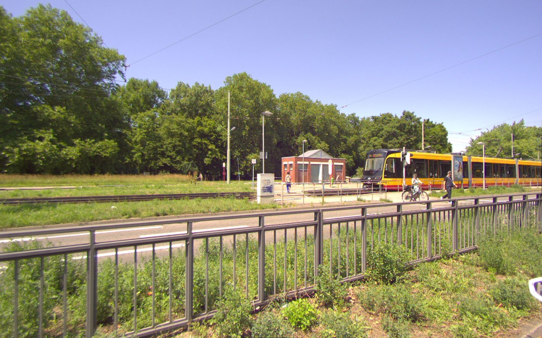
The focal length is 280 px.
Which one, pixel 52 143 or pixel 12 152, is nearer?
pixel 12 152

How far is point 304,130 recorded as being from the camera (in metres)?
74.9

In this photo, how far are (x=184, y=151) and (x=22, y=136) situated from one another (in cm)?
2238

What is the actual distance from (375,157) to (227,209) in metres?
16.9

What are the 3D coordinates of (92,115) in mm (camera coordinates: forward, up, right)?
(39639, 7586, -25768)

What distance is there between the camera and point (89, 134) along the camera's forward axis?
131 ft

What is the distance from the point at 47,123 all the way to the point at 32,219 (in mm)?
35919

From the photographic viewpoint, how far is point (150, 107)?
5838 centimetres

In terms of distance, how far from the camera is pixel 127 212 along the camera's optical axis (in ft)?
31.4

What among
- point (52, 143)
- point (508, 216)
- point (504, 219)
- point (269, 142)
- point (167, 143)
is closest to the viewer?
point (508, 216)

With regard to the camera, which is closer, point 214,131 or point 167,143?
point 167,143

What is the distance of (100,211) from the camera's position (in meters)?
9.45

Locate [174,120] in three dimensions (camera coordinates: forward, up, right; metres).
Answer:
(50.15, 8.78, -17.84)

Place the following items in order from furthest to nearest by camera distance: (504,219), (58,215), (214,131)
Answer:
1. (214,131)
2. (58,215)
3. (504,219)

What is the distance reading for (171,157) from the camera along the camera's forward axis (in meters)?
48.5

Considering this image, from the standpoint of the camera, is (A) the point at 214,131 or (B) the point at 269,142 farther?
(B) the point at 269,142

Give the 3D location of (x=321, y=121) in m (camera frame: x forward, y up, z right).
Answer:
(77.11, 13.27, 13.56)

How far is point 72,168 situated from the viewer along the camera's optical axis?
120 feet

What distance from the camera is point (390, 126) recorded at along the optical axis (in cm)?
6734

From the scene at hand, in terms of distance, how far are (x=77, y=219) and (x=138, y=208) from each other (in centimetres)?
180

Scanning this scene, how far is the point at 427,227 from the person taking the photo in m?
6.43

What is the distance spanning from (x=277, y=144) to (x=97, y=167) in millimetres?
48005

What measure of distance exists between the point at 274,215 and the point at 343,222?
2807mm
